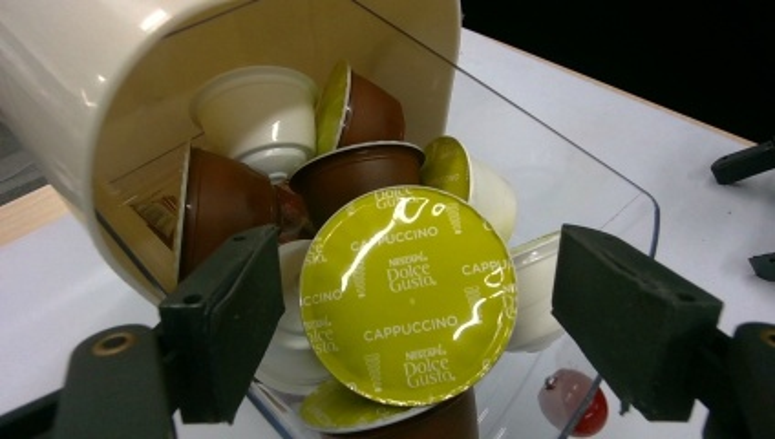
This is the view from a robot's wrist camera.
[request] how wide would u say the yellow-green foil lid is
No need to be exact.
[reply] 2 inches
[request] How far from the camera would you say the yellow-green foil lid is? No need to be exact.
[reply] 3 inches
